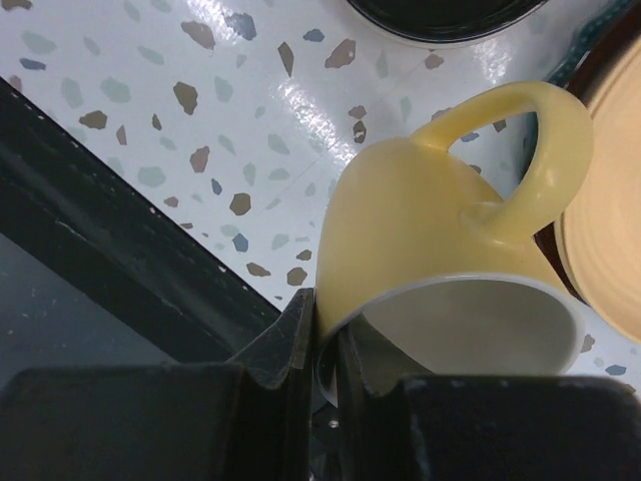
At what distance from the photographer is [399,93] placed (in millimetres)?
234

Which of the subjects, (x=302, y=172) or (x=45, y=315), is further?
(x=45, y=315)

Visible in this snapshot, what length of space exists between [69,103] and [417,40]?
229 millimetres

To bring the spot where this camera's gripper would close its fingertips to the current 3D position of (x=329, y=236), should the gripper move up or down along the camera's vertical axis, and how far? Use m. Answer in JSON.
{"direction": "up", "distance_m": 0.021}

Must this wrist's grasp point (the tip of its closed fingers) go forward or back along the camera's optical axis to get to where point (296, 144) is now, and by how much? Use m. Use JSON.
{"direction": "forward", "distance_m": 0.107}

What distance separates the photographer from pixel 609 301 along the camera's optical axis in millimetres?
216

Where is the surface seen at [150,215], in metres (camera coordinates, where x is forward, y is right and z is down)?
(0.292, -0.132, -0.023)

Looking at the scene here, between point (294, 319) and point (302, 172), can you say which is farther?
point (302, 172)

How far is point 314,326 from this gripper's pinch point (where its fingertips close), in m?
0.038

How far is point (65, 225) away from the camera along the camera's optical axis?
0.978 ft

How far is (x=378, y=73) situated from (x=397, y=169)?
0.127 m

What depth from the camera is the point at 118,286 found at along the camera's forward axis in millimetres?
322

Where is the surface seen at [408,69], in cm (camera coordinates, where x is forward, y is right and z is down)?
(22.7, 4.6, -10.3)

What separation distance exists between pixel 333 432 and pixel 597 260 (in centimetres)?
28.1

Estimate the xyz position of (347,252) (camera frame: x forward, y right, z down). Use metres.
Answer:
(0.117, 0.005, 0.002)

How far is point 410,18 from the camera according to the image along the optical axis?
0.163 metres

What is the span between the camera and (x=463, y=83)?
22.8 cm

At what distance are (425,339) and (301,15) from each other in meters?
0.186

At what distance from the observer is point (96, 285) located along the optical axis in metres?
0.324

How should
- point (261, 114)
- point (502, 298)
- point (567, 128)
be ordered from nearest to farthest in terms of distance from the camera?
point (567, 128), point (502, 298), point (261, 114)

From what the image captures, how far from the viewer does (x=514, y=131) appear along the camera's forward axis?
0.781ft

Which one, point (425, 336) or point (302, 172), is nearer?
point (425, 336)

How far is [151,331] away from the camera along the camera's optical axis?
1.127 ft

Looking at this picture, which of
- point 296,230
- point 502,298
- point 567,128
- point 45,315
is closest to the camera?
point 567,128

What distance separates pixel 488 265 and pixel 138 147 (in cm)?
25.3

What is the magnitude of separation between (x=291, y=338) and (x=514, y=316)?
0.086m

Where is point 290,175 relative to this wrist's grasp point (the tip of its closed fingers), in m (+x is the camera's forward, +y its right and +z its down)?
(0.118, -0.024, -0.066)
